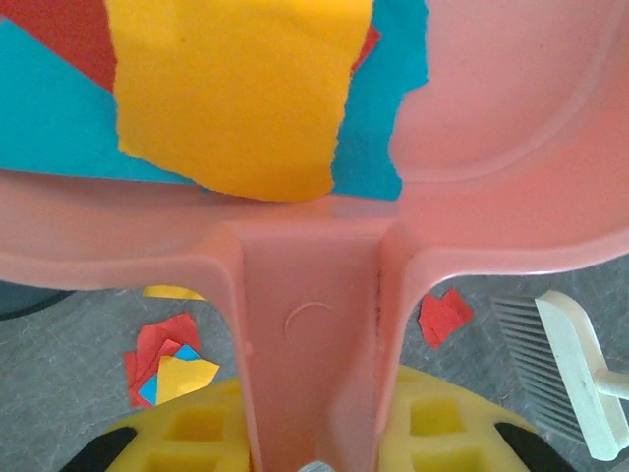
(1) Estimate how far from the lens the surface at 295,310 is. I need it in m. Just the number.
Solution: 0.063
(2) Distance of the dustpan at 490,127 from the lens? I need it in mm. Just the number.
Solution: 79
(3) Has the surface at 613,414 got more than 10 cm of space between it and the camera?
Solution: Yes.
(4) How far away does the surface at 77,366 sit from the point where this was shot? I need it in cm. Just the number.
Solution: 32.9
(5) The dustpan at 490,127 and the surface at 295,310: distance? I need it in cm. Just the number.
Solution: 5.5
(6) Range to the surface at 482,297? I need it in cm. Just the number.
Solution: 46.4
